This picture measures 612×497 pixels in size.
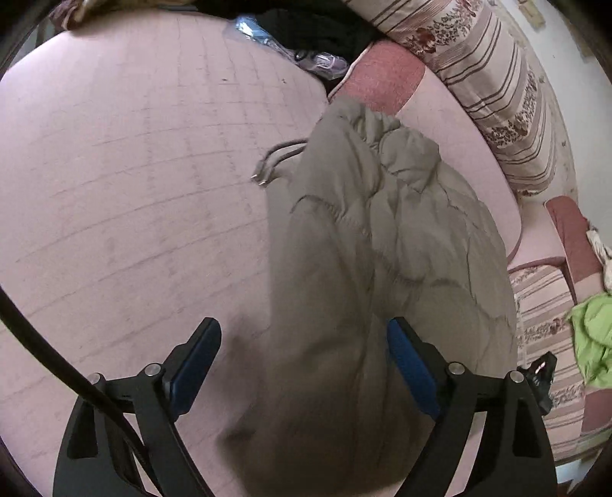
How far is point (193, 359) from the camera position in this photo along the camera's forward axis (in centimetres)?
7.7

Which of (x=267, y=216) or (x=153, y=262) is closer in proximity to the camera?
(x=153, y=262)

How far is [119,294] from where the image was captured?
0.319ft

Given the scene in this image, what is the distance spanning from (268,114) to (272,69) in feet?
0.417

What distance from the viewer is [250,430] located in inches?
4.28

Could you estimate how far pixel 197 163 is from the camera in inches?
6.14

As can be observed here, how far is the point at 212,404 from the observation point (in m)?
0.105

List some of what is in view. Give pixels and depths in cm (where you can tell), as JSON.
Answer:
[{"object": "pink bed", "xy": [134, 172], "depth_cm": 12.2}, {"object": "padded olive jacket", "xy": [367, 245]}]

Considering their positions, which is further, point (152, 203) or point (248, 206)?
point (248, 206)

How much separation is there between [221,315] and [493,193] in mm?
666

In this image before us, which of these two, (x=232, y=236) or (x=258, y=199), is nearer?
(x=232, y=236)

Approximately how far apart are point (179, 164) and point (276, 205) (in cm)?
8.1

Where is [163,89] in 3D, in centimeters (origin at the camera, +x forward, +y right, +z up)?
(15.5, -13.8, 16.3)

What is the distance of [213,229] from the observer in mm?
147

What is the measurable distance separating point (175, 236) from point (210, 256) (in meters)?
0.026

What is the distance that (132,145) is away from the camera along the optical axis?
0.126 meters

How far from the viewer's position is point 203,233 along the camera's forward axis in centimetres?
14.1

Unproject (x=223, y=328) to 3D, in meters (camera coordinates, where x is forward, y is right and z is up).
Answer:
(0.128, -0.048, -0.042)
